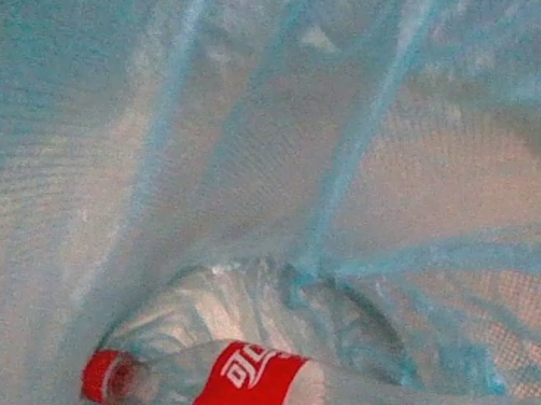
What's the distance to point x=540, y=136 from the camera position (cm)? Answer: 21.0 cm
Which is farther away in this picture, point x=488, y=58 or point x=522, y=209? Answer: point x=522, y=209
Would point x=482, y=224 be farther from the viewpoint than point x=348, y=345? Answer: no
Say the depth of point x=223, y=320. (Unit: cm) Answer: 35.7 cm
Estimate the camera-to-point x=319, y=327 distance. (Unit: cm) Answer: 36.2 cm
